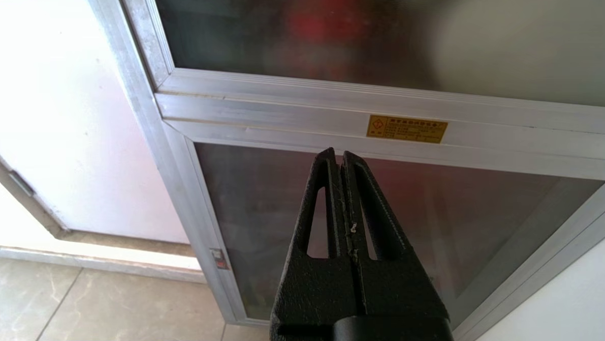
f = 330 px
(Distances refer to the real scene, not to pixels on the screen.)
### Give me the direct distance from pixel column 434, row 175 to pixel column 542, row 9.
21.5 cm

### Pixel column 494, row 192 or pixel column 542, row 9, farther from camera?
Pixel column 494, row 192

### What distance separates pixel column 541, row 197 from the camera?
44.2 cm

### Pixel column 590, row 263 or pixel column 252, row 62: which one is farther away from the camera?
Pixel column 590, row 263

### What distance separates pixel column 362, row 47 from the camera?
33.5 cm

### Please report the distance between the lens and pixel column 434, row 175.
43.7 cm

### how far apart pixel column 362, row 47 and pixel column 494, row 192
27.9 cm

